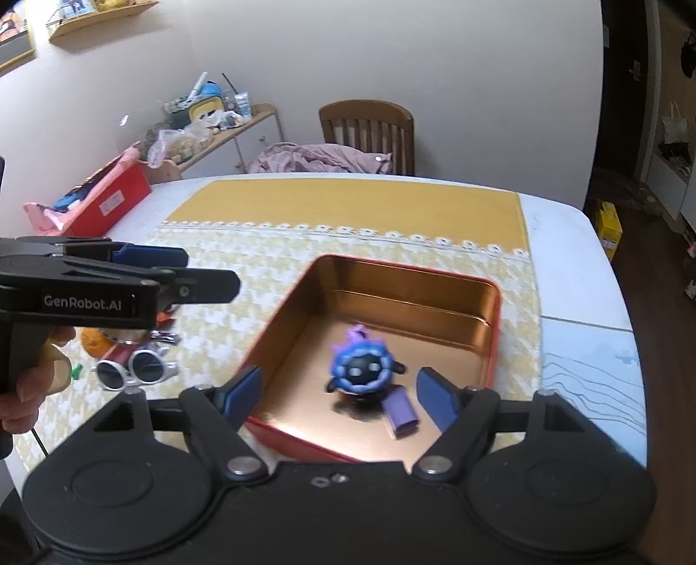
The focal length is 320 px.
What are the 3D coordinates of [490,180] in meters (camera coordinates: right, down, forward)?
(0.582, -0.458, 1.115)

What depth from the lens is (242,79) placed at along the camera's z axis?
111.4 cm

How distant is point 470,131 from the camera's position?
3.316 ft

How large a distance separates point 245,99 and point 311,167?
0.414 m

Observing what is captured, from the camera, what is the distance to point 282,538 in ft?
0.128

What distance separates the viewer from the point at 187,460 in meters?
0.053

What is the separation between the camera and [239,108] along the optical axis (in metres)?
1.057

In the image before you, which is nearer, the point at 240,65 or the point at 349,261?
the point at 349,261

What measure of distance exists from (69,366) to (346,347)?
8.10 inches

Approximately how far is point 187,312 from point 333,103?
1.031 m

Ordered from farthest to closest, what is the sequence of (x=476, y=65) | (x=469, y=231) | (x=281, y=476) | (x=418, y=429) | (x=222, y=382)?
(x=476, y=65) > (x=469, y=231) > (x=222, y=382) > (x=418, y=429) > (x=281, y=476)

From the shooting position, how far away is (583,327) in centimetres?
28.1

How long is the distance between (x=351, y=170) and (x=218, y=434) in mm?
1052

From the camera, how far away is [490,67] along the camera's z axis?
2.646 feet

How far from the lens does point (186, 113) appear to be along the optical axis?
3.074 ft

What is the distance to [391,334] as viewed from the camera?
326 millimetres

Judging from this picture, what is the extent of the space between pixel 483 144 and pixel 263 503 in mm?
1270

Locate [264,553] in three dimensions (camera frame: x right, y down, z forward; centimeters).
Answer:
(-1.1, 3.8, 3.6)

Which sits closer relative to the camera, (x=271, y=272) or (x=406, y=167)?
(x=271, y=272)

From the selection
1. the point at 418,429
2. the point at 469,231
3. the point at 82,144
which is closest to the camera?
the point at 418,429

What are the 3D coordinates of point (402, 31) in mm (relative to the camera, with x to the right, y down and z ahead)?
(208, -914, 816)

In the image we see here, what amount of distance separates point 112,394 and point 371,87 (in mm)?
1207

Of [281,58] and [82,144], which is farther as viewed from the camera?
[281,58]
